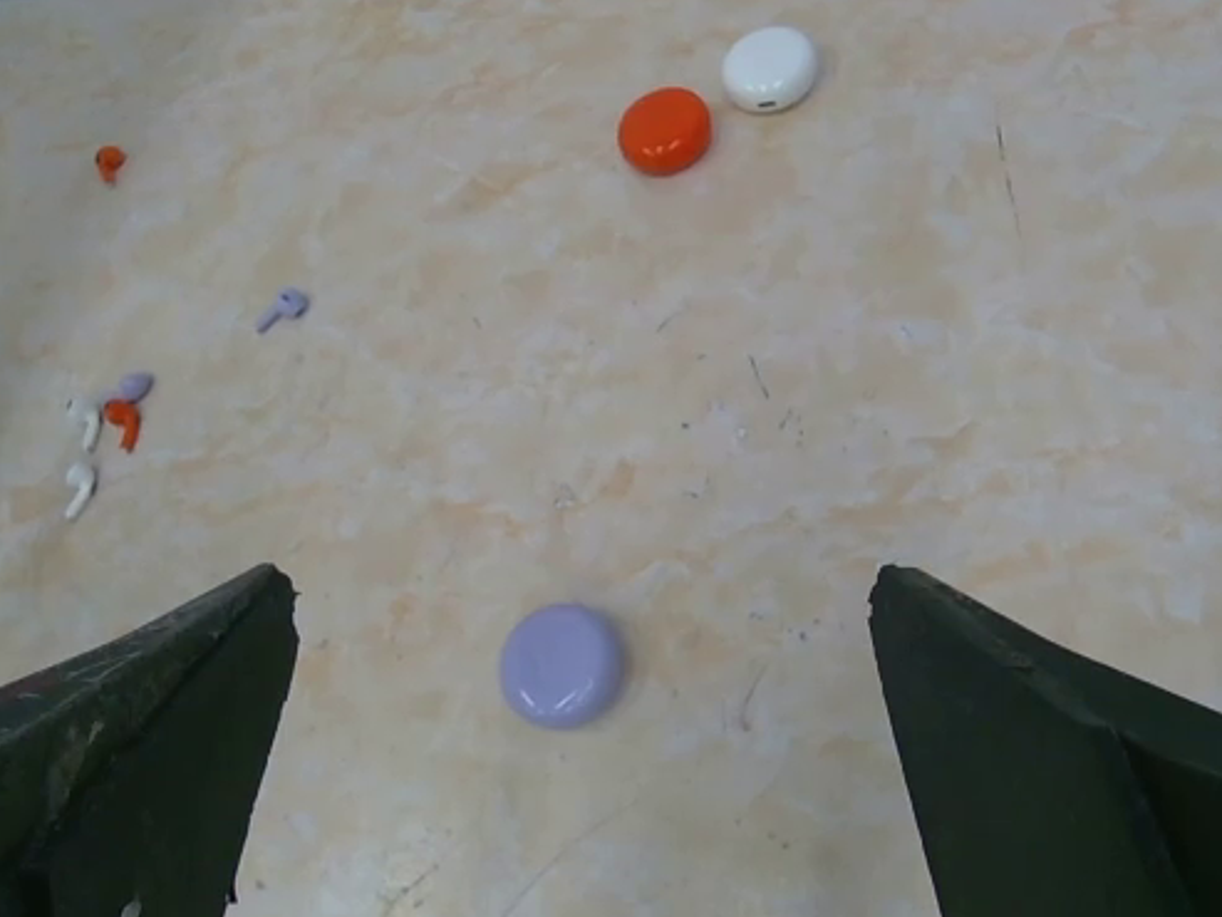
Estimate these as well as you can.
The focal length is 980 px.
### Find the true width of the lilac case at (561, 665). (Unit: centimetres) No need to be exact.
Just about 5 centimetres.

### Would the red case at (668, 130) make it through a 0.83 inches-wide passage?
no

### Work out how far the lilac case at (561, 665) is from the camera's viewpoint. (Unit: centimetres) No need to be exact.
I'd say 38 centimetres.

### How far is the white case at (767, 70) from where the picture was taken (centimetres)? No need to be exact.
Roughly 49 centimetres.

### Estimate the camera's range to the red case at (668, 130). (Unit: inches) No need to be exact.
Depth: 19 inches.

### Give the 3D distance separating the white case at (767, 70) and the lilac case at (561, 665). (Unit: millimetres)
Estimated: 314 millimetres.

